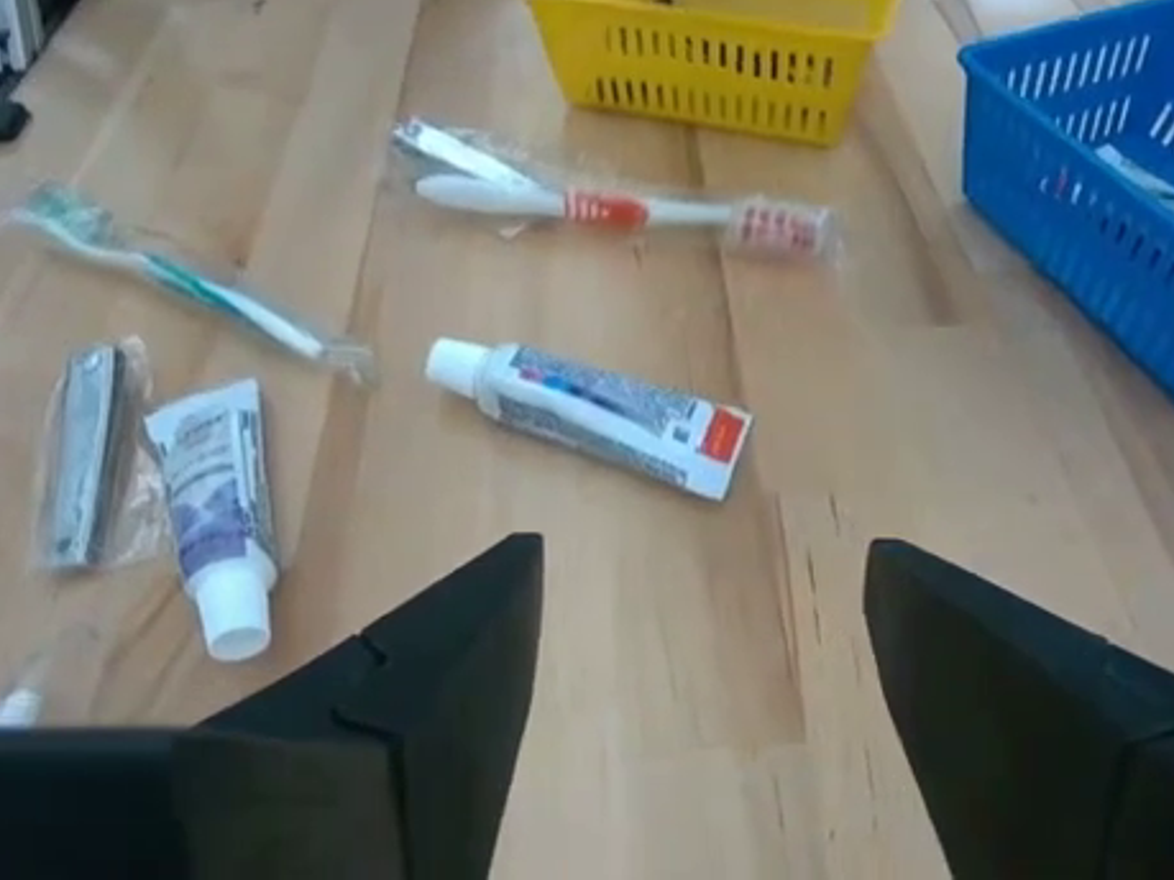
What size is the white red-marked toothpaste tube at pixel (592, 413) along its longest edge, in inches? Reply in plain English.
It measures roughly 4.0 inches.
Judging by the image, how wide do you think the white red-marked toothpaste tube at pixel (592, 413) is, in inches? Reply in plain English.
Roughly 1.0 inches.
